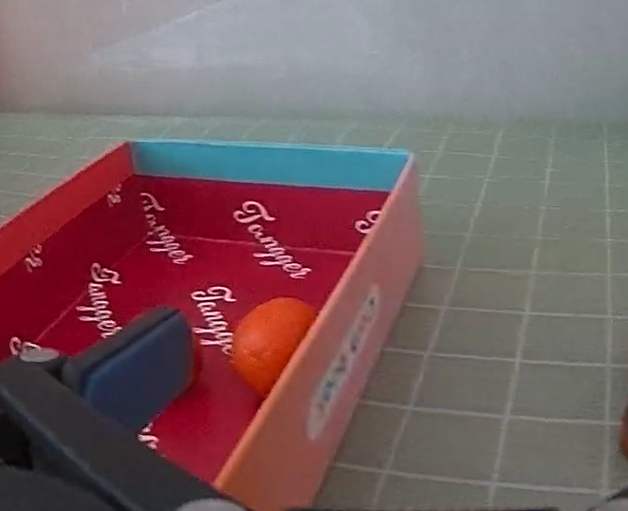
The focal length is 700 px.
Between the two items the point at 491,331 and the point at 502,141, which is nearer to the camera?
the point at 491,331

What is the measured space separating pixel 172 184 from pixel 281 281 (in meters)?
0.087

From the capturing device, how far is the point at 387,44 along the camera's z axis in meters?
0.520

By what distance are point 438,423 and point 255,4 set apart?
1.339 ft

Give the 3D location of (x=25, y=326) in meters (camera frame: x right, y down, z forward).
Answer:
(-0.134, 0.036, 0.307)

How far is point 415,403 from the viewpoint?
257 millimetres

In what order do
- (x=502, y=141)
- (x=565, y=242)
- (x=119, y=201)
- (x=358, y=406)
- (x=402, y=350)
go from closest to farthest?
(x=358, y=406) → (x=402, y=350) → (x=565, y=242) → (x=119, y=201) → (x=502, y=141)

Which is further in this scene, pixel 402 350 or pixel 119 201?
pixel 119 201

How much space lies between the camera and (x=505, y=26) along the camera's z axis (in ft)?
1.572

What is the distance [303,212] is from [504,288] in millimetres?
106

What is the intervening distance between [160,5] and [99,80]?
4.23 inches

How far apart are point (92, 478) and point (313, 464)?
0.510 feet

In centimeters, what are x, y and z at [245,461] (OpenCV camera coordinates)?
(-1.8, 5.0, 16.8)

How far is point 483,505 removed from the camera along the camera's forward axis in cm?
20.9

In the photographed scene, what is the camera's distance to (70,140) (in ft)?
1.826

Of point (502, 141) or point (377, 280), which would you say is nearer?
point (377, 280)

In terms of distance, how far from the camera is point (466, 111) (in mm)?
522

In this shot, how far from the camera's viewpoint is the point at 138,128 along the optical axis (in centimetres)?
55.9

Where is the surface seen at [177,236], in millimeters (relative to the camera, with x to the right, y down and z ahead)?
(-76, -9, 388)

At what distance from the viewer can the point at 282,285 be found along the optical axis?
1.103ft

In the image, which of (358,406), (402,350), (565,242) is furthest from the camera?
(565,242)

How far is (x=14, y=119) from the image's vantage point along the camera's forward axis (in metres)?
0.632

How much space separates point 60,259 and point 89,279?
0.026m
